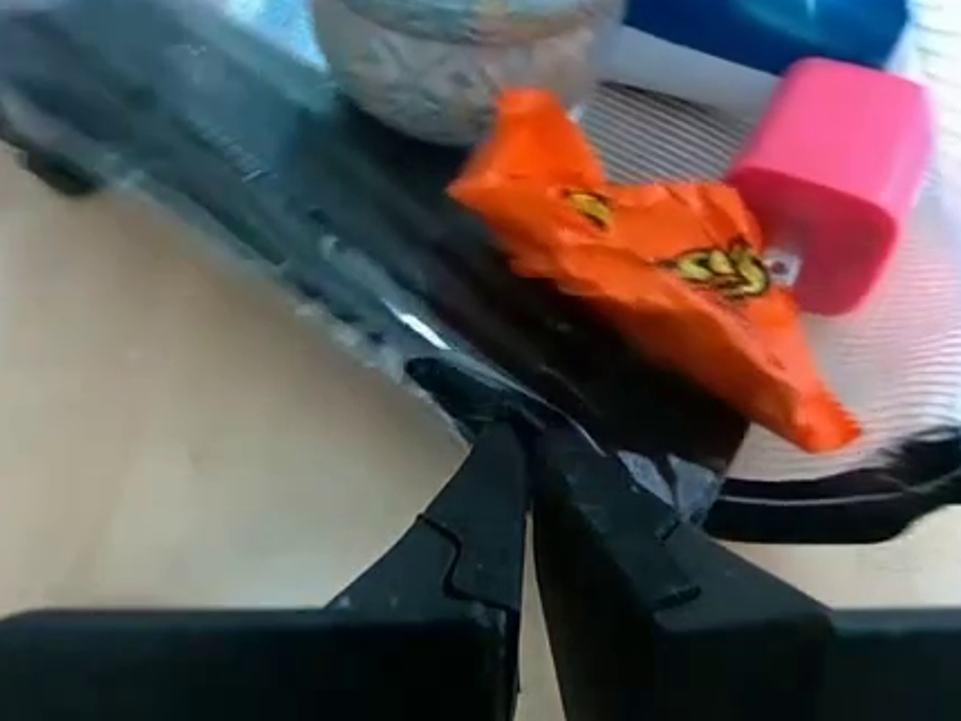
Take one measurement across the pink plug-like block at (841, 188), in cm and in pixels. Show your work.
Physical size ~ 2.9 cm
Edge pixels: (747, 146), (904, 216)
Size in pixels = sqrt((904 - 747)**2 + (216 - 146)**2) = 172 px
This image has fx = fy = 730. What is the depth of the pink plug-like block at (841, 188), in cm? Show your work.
Distance = focal length * physical size / size in pixels = 730 * 2.9 / 172 = 12.3 cm
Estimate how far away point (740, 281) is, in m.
0.11
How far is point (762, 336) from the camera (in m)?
0.11
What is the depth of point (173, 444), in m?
0.14
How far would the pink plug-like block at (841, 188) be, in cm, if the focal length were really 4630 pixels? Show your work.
Distance = focal length * physical size / size in pixels = 4630 * 2.9 / 172 = 78.1 cm
